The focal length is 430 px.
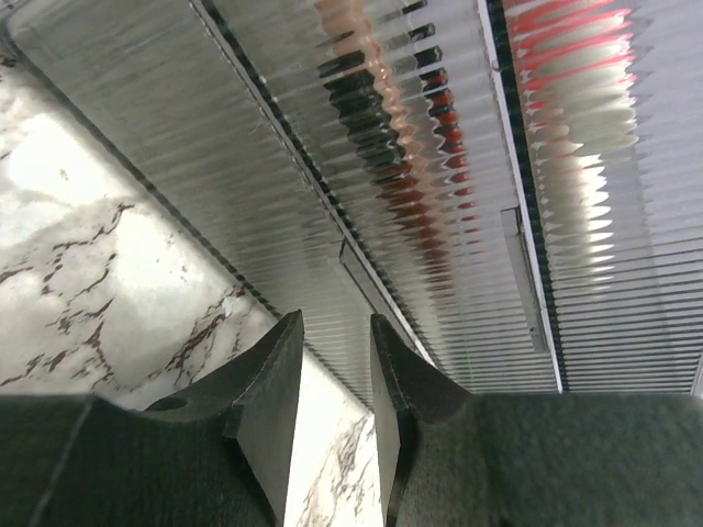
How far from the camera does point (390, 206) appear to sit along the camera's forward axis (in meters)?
0.13

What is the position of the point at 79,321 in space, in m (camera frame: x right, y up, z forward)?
(-0.072, -0.014, 0.112)

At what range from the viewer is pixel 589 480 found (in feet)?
0.10

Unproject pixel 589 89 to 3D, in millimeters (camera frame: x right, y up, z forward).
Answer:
(50, 38, 91)

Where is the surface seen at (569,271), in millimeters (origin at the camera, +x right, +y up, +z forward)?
(68, -1, 136)

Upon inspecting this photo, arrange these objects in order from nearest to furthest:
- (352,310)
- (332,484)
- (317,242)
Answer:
(317,242) < (352,310) < (332,484)

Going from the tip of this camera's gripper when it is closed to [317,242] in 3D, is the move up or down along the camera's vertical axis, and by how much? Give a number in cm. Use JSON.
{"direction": "up", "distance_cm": 2.8}

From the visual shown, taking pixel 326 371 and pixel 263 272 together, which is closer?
pixel 263 272

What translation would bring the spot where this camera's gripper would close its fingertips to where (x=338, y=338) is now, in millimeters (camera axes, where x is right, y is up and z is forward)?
(-1, -12, 42)

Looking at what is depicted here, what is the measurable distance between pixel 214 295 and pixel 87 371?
0.172 ft

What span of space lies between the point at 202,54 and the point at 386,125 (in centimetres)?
4.5

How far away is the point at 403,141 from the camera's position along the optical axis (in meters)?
0.11

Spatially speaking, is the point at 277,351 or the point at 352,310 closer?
the point at 277,351

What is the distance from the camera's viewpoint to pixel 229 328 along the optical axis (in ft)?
0.53

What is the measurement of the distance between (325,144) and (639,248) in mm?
93

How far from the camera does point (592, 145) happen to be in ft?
0.33

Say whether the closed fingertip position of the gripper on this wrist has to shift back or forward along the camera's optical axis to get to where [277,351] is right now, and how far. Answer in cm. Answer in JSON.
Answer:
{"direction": "back", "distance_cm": 4.4}

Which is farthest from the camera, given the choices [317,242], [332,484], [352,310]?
[332,484]

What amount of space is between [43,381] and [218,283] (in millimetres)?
66

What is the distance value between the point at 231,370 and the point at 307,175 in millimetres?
57

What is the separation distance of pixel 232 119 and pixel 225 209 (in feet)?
0.12

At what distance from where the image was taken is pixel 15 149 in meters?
0.10

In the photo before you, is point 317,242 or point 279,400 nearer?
point 279,400

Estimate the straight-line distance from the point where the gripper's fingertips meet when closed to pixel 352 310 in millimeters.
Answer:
22

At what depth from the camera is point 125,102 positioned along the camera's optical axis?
0.11 m

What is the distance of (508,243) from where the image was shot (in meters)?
0.13

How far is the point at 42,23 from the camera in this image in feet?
0.32
